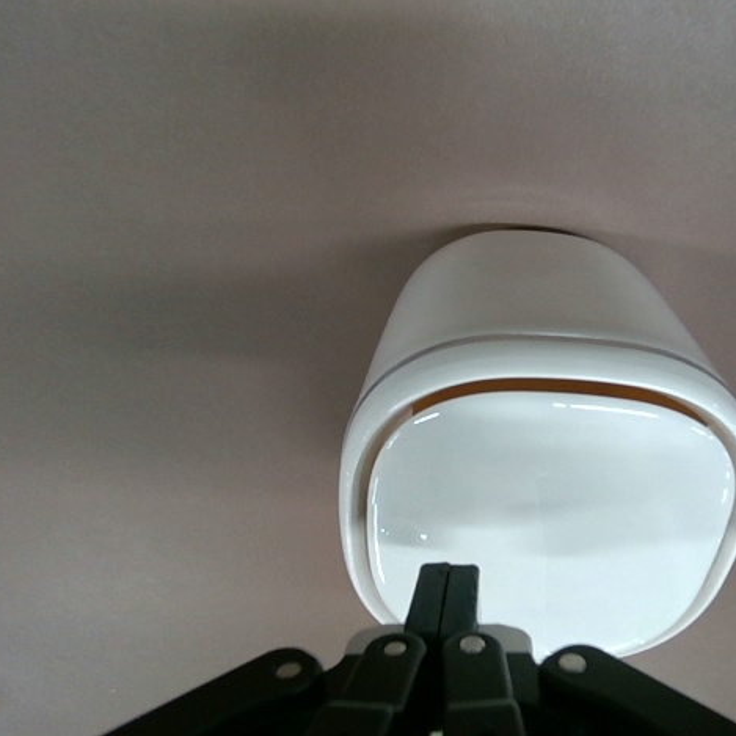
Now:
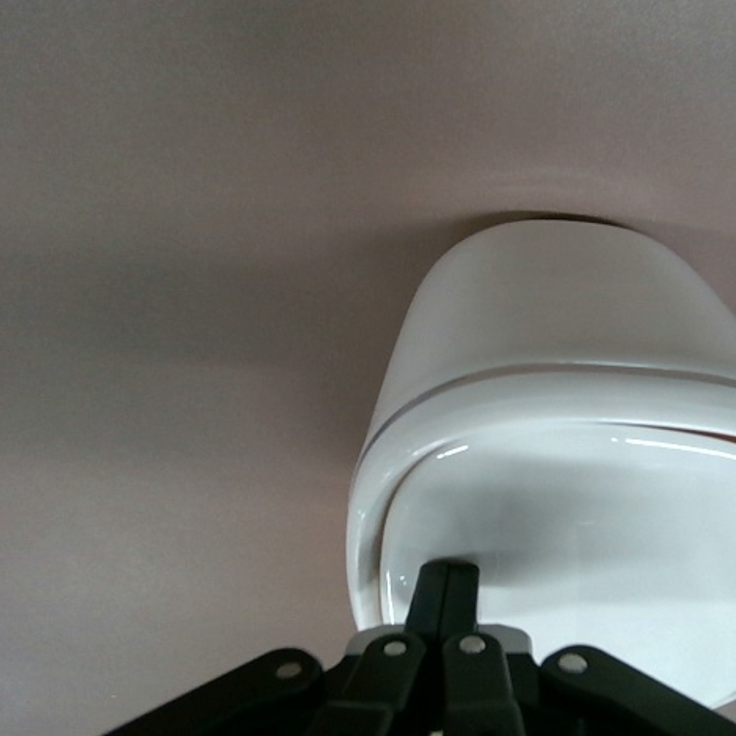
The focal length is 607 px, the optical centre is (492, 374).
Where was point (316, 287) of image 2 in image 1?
[311, 292]
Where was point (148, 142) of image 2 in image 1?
[165, 164]
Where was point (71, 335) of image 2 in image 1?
[89, 336]
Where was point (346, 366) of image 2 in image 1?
[338, 363]
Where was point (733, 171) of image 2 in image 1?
[674, 189]
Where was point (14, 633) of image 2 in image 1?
[21, 625]
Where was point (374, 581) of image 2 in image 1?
[361, 529]
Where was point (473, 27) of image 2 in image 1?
[447, 68]
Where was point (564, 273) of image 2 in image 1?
[524, 273]
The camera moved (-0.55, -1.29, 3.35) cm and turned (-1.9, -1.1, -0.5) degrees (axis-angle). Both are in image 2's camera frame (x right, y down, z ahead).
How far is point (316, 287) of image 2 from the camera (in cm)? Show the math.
Match in image 1: (311, 292)
Lens distortion: small
With the camera's turn undone = (311, 292) rotated by (1.9, 1.1, 0.5) degrees = (324, 270)
Disparity in y = 270 − 287 = -17 px
Pixels from centre = 270 − 374 = -104 px
Depth = (focal length × move down − pixels from centre × move ahead) / disparity = (607 × (-1.29) − (-104) × 3.35) / (-17) = (-783.03 − (-348.4)) / (-17) = -434.63 / (-17) = 25.6 cm
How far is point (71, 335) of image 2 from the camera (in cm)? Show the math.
Match in image 1: (89, 336)
Lens distortion: small
With the camera's turn undone = (89, 336) rotated by (1.9, 1.1, 0.5) degrees = (105, 313)
Disparity in x = 105 − 71 = 34 px
Pixels from centre = 105 − 492 = -387 px
Depth = (focal length × move right − pixels from centre × move ahead) / disparity = (607 × (-0.55) − (-387) × 3.35) / 34 = (-333.85 − (-1296.45)) / 34 = 962.6 / 34 = 28.3 cm
